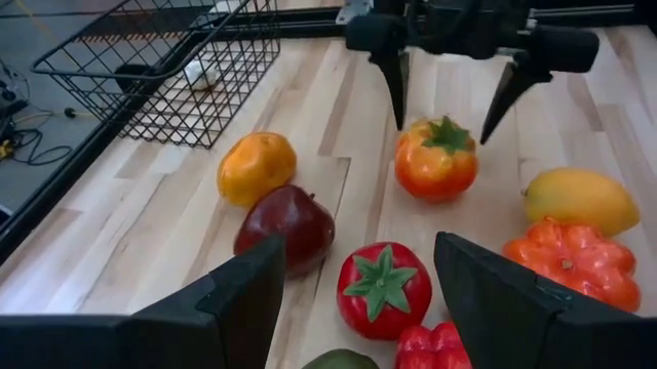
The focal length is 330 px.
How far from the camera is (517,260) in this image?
0.23 meters

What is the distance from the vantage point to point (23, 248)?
37.6 cm

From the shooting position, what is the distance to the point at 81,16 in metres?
3.34

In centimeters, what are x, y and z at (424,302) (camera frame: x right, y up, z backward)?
(6.3, -7.8, -22.3)

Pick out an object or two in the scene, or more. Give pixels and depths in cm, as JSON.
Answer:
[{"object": "red tomato", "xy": [383, 291], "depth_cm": 21.9}]

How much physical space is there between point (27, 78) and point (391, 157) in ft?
11.50

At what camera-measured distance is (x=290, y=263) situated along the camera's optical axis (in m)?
0.27

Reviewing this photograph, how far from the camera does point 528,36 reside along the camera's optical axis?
24.8 cm

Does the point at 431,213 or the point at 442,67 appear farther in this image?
the point at 442,67

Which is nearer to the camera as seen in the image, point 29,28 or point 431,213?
point 431,213

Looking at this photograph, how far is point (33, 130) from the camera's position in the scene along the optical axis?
7.086 feet

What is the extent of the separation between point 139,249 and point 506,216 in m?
0.37

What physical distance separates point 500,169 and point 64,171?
1.723 ft

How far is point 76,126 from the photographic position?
2111mm

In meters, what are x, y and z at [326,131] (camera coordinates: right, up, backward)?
(-0.006, 0.070, -0.420)

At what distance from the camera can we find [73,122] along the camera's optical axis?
7.055 ft

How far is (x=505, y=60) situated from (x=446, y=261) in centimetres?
45.8

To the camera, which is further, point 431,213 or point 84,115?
point 84,115
